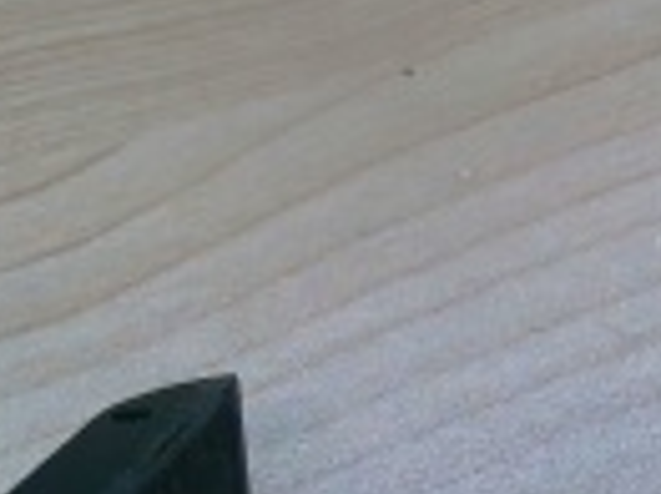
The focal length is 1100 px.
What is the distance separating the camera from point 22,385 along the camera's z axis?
122 mm

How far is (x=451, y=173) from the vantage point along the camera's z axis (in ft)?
0.426

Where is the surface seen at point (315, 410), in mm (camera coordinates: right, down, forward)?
(-1, 17, 115)

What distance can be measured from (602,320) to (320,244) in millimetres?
33

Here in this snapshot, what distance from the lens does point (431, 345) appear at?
0.384ft

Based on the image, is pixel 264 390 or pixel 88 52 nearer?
pixel 264 390

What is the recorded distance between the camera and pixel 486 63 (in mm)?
139

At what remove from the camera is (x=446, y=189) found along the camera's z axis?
0.129 m

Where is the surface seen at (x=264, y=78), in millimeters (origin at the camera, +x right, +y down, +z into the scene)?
(-7, -20, 143)

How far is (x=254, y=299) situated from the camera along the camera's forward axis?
0.407ft

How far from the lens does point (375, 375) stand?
0.116 metres

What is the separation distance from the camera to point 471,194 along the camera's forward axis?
12.8 cm

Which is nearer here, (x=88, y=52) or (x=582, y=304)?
(x=582, y=304)

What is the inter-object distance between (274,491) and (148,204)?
40mm

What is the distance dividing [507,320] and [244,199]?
35 mm

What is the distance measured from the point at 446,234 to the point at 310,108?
0.084 ft

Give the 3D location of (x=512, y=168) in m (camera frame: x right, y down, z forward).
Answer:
(0.022, -0.009, 0.129)

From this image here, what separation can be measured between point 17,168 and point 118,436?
0.223 feet

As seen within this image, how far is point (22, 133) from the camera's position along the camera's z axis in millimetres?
143
